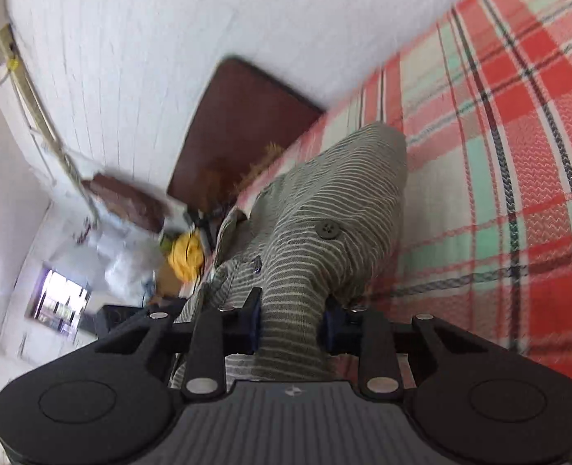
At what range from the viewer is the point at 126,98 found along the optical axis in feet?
2.480

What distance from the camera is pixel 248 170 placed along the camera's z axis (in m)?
0.910

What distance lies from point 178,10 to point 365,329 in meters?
0.645

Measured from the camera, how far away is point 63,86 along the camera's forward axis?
0.747 metres

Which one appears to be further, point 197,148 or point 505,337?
point 197,148

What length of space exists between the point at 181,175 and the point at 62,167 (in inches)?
31.52

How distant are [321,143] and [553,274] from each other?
0.466 metres

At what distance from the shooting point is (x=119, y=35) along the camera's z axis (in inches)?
21.42

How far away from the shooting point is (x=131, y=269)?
1.533 metres

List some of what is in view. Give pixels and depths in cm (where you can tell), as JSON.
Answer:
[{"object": "dark brown headboard", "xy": [240, 121], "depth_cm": 71.8}, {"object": "dark button", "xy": [327, 230]}]

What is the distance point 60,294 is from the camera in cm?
226.6

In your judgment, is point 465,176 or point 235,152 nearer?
point 465,176

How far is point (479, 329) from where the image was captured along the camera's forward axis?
159 mm

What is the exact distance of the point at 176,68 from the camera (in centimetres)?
61.9

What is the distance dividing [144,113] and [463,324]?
0.927 metres

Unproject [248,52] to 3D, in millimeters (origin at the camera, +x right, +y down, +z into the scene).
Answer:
(-76, -357, 540)

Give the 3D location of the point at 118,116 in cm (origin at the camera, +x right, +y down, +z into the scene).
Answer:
(-54.7, -36.9, 85.2)

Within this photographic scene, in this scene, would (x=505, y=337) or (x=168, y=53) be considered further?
(x=168, y=53)
